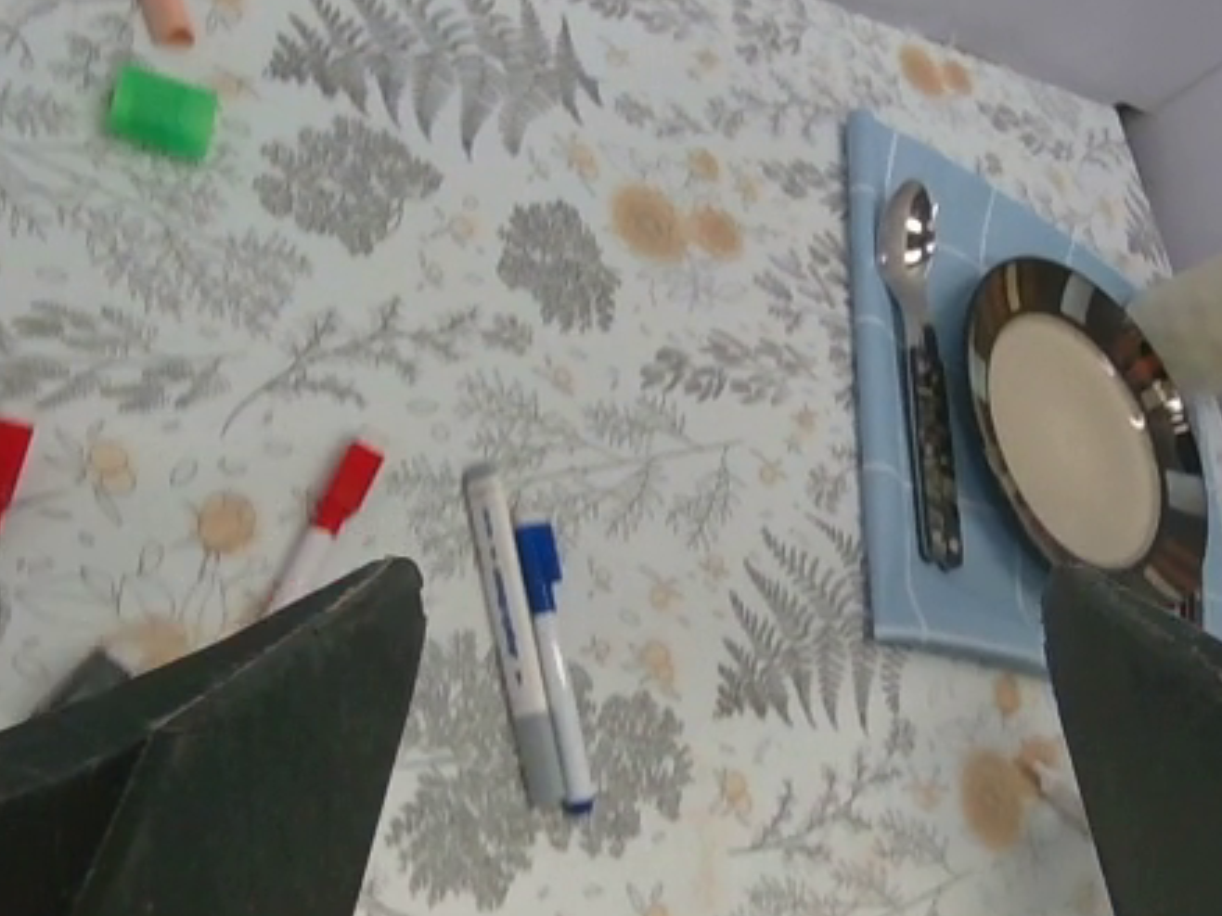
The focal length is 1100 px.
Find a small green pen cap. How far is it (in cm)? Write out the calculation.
Location: (165, 112)
Edges: (151, 148), (174, 80)
Size in the image = sqrt((174 - 151)**2 + (148 - 80)**2) = 72 px
Actual size ~ 2.5 cm
Distance from the camera = focal length * actual size / size in the image = 1100 * 2.5 / 72 = 38.2 cm
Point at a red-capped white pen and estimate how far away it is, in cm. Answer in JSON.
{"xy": [4, 438], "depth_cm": 30.0}
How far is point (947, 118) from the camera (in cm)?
70.3
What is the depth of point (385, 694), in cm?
13.6
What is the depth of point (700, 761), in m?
0.422
